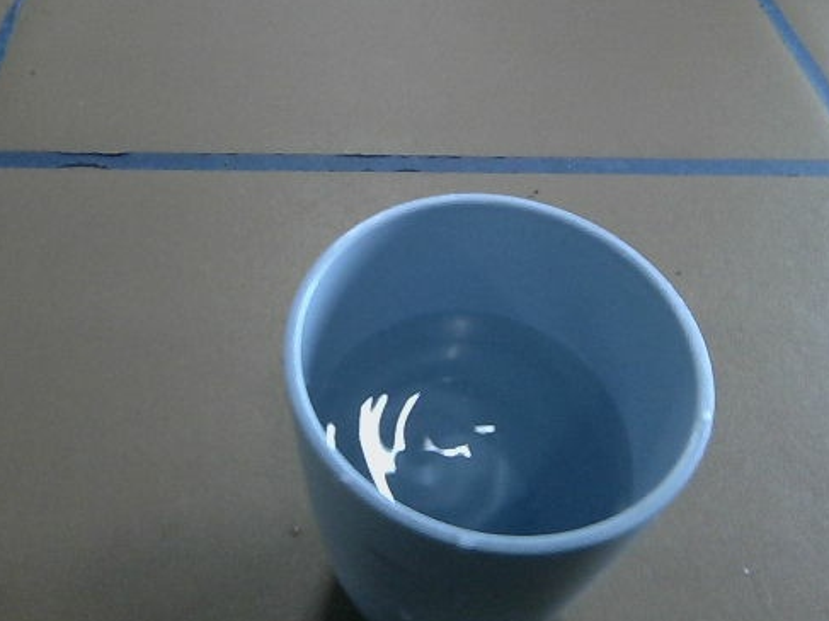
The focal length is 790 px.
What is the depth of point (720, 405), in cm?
26.4
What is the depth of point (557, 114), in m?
0.366
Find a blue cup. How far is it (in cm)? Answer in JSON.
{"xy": [497, 373], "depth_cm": 20.9}
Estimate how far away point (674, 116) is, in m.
0.370
